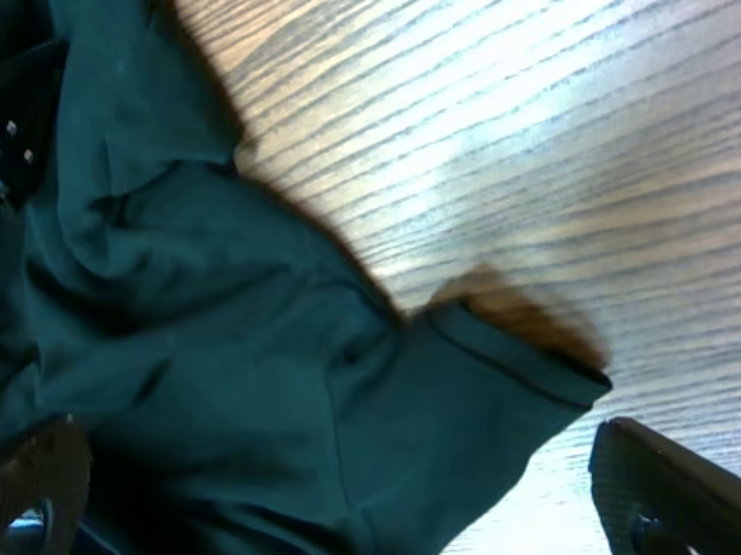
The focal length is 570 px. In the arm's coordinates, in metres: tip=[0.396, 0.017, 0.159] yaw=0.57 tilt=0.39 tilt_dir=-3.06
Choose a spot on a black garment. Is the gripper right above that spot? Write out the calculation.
Black garment: at (314, 427)
Where the gripper would land: (470, 231)
Error right in the picture ≈ -0.068 m
Error up in the picture ≈ -0.105 m
Picture right, in the arm's axes = (cos(yaw), sin(yaw)) = (cos(0.57), sin(0.57)) = (0.842, 0.540)
Picture up, in the arm's axes = (-sin(yaw), cos(yaw)) = (-0.540, 0.842)
Move = error right * picture right + error up * picture up = -0.068 * (0.842, 0.540) + (-0.105) * (-0.540, 0.842) = (-0.001, -0.125) m
Target = tip + move = (0.396, 0.017) + (-0.001, -0.125) = (0.395, -0.108) m
Distance to move = sqrt((-0.001)^2 + (-0.125)^2) = 0.125 m
Lined up (within 0.02 m)? 0.125 >= 0.02, so no
